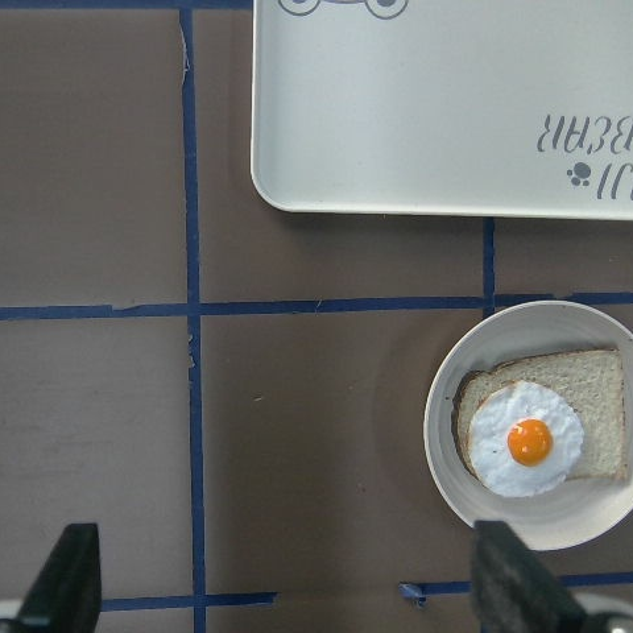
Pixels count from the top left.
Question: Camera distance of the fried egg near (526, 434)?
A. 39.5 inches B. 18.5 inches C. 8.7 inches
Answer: B. 18.5 inches

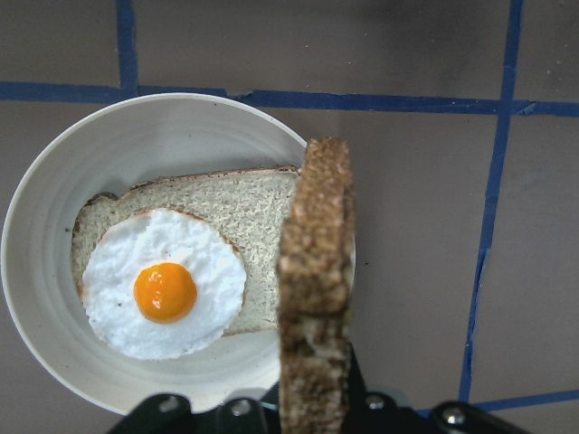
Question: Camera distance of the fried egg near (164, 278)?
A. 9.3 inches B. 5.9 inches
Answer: A. 9.3 inches

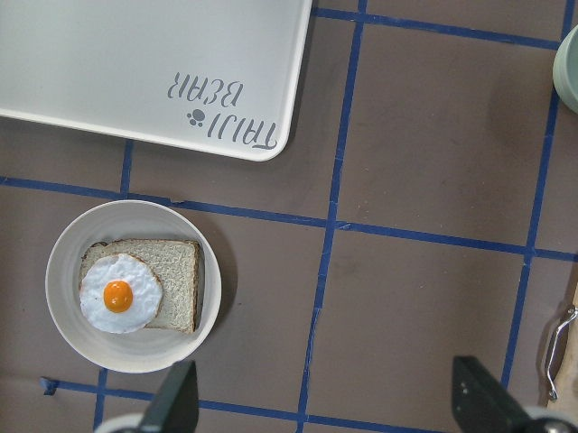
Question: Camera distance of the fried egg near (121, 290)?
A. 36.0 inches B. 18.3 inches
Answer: B. 18.3 inches

